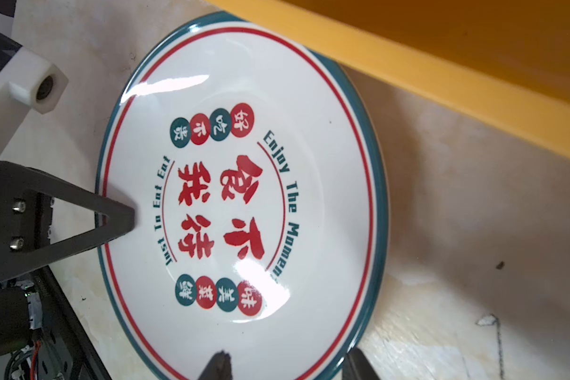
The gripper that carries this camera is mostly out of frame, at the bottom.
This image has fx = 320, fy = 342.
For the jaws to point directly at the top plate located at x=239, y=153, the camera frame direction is up.
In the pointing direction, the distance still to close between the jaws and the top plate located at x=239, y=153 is 10.8 cm.
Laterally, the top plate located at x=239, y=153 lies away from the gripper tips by 2.4 cm to the left.
